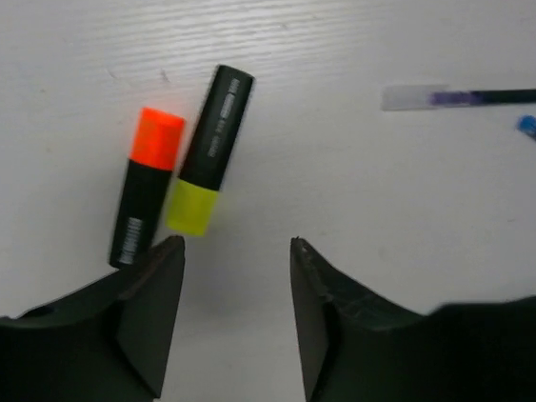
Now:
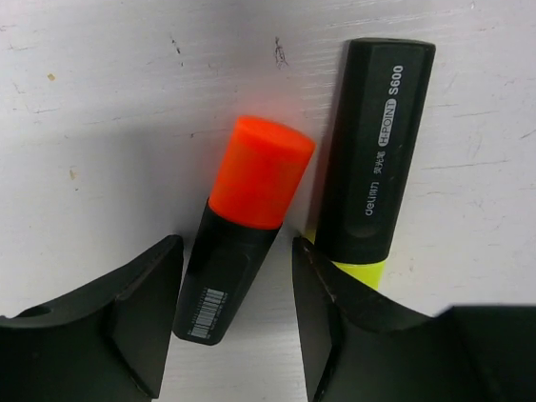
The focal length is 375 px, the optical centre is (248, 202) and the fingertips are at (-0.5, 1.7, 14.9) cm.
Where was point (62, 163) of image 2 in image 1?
[47, 140]
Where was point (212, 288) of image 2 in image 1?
[133, 216]
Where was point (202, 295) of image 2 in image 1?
[126, 224]
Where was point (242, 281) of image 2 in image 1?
[151, 209]
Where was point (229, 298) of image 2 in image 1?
[144, 225]
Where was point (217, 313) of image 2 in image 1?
[137, 239]
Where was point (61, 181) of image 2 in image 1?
[44, 151]
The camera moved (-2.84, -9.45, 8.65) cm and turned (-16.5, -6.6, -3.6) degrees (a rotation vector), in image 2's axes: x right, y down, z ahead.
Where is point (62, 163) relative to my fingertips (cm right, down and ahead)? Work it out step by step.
Match in image 1: (47, 140)
Lens distortion: small
Without the rotation = (47, 140) rotated by (16.5, 6.6, 3.6) degrees = (91, 15)
Shift in y = 15 − 163 = -148 px
Pixels from centre = 15 − 202 = -187 px
Depth = (focal length × move down − pixels from centre × move ahead) / shift = (375 × (-9.45) − (-187) × 8.65) / (-148) = (-3543.75 − (-1617.55)) / (-148) = -1926.2 / (-148) = 13.0 cm
Right of the camera = (x − centre x) × depth / focal length = (62 − 248) × 13.0 / 375 = -6.4 cm
Down from the camera = (y − centre y) × depth / focal length = (163 − 202) × 13.0 / 375 = -1.4 cm
Offset = (right, down, depth) − fingertips = (-6.4, -1.4, 13.0) − (-0.5, 1.7, 14.9) = (-5.9, -3.1, -1.9) cm
If I closed now, would that point be between the fingertips? no
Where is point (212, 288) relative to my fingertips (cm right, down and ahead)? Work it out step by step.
Match in image 1: (133, 216)
Lens distortion: small
Without the rotation = (133, 216) rotated by (16.5, 6.6, 3.6) degrees = (179, 101)
Shift in y = 101 − 288 = -187 px
Pixels from centre = 101 − 202 = -101 px
Depth = (focal length × move down − pixels from centre × move ahead) / shift = (375 × (-9.45) − (-101) × 8.65) / (-187) = (-3543.75 − (-873.65)) / (-187) = -2670.1 / (-187) = 14.3 cm
Right of the camera = (x − centre x) × depth / focal length = (212 − 248) × 14.3 / 375 = -1.4 cm
Down from the camera = (y − centre y) × depth / focal length = (288 − 202) × 14.3 / 375 = 3.3 cm
Offset = (right, down, depth) − fingertips = (-1.4, 3.3, 14.3) − (-0.5, 1.7, 14.9) = (-0.9, 1.6, -0.6) cm
If I closed now, would that point be between the fingertips? yes
